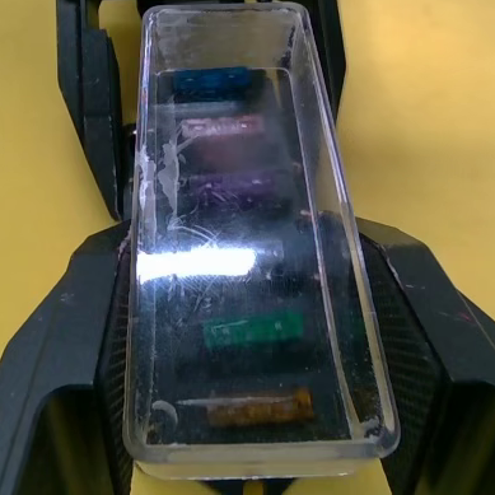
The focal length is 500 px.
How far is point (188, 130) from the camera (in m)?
0.111
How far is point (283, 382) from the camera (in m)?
0.077
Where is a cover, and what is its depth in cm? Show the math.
Position in the image: (247, 252)
Endpoints: (133, 243), (358, 238)
Apparent size = sqrt((358 - 133)^2 + (243 - 238)^2) = 225 px
True size ≈ 4.0 cm
Depth = focal length * true size / apparent size = 500 * 4.0 / 225 = 8.9 cm
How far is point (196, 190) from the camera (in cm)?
10.1
